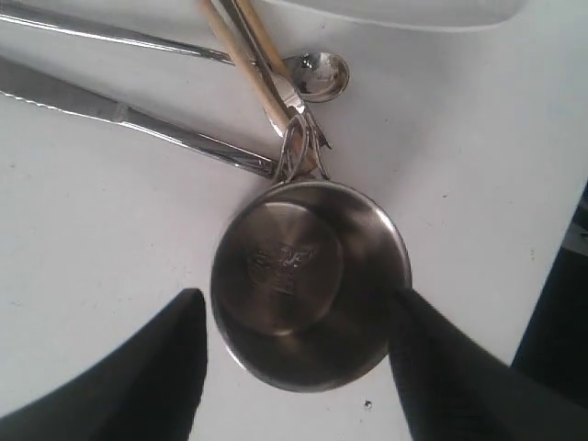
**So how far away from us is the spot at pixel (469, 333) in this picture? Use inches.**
10.7 in

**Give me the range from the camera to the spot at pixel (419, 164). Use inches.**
10.8 in

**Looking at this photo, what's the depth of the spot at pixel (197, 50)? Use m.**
0.250 m

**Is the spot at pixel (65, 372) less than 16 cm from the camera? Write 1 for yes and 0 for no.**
0

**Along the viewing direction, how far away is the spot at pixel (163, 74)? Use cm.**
24.6 cm

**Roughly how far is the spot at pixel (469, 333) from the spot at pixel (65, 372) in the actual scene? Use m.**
0.222 m

